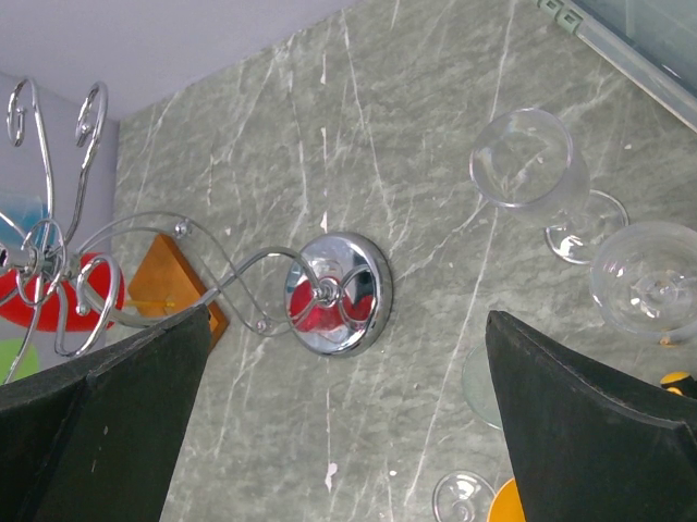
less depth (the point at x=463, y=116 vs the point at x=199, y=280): the point at x=463, y=116
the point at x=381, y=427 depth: 508 mm
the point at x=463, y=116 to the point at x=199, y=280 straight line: 445 mm
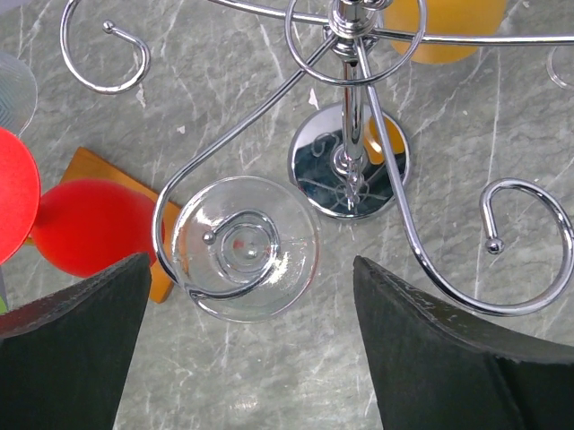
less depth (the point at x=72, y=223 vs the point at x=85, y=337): the point at x=85, y=337
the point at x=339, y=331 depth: 468 mm
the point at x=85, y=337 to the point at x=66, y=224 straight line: 172 mm
